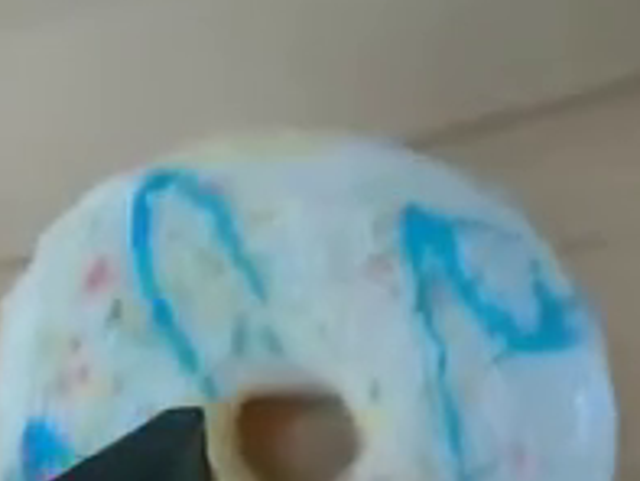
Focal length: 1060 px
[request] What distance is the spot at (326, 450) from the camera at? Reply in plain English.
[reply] I'd estimate 149 mm.
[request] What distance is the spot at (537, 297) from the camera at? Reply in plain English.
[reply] I'd estimate 137 mm.
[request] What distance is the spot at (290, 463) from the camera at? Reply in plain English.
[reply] I'd estimate 150 mm.
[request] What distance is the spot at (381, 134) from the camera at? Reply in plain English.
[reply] I'd estimate 165 mm.
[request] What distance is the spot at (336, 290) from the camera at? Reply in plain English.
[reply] I'd estimate 138 mm.
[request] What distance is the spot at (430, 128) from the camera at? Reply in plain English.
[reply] I'd estimate 164 mm.
